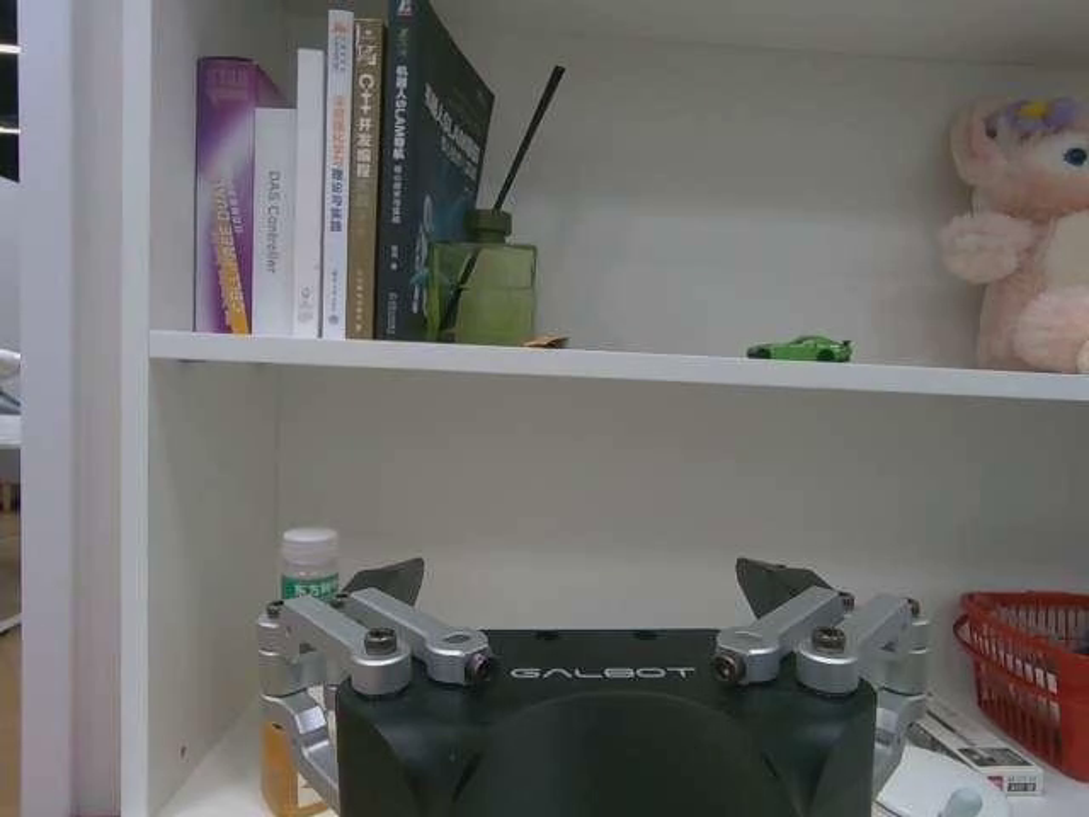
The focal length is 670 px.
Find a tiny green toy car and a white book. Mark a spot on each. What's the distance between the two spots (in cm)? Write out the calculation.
Tiny green toy car: at (810, 348), depth ≈ 52.5 cm
White book: at (334, 281), depth ≈ 49.3 cm
Difference in the image plane ≈ 36.6 cm
Depth difference = 52.5 - 49.3 = 3.2 cm
Total distance = √(difference in the image plane² + depth difference²) = √(36.6² + 3.2²) = 36.7 cm
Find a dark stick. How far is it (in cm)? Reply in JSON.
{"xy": [557, 72], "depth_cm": 55.6}
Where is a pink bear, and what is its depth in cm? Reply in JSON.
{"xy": [1018, 152], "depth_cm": 61.7}
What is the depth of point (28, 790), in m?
0.66
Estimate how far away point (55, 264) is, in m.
0.67
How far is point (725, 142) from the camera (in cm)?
68.0
